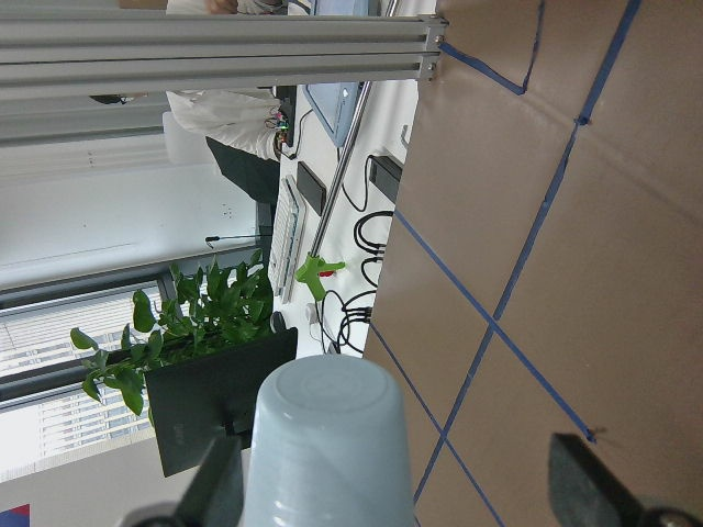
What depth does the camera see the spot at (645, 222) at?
40.2 centimetres

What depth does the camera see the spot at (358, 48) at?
53.0 centimetres

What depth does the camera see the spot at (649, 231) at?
40.1 centimetres

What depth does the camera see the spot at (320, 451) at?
18.1 centimetres

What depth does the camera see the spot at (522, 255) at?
53.3 centimetres

